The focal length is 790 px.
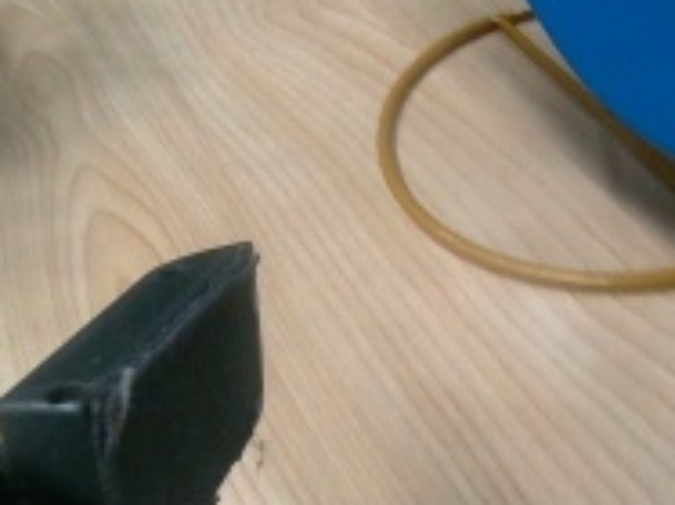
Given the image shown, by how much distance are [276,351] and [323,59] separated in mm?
146

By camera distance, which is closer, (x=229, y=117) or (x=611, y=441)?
(x=611, y=441)

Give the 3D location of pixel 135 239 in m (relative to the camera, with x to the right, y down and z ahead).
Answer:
(-0.062, -0.004, 0.265)

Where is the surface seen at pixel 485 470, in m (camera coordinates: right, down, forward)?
(0.035, 0.052, 0.182)

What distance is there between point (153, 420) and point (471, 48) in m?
0.260

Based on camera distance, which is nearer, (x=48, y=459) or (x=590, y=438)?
(x=48, y=459)

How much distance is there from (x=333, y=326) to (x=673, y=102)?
0.359 ft

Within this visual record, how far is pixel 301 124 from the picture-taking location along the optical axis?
11.54 inches

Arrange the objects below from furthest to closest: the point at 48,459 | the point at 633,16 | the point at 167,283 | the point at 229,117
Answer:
the point at 229,117 > the point at 633,16 > the point at 167,283 > the point at 48,459

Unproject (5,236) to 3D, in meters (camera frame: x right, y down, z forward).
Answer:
(-0.106, -0.005, 0.280)

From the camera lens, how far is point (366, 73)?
0.308 meters

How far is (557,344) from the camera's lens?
7.94 inches

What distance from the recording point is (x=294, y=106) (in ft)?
0.992

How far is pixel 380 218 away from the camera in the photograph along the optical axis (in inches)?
9.83

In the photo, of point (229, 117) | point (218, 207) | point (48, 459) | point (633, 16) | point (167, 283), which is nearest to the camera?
point (48, 459)

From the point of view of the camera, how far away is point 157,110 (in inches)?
12.51

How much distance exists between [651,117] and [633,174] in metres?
0.076

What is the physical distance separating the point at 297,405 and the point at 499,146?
114 mm

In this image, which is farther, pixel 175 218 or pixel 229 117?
pixel 229 117

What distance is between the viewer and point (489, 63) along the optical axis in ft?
0.976

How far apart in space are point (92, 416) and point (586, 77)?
0.460 feet

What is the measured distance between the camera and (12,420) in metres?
0.069

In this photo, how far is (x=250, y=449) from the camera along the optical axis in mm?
200
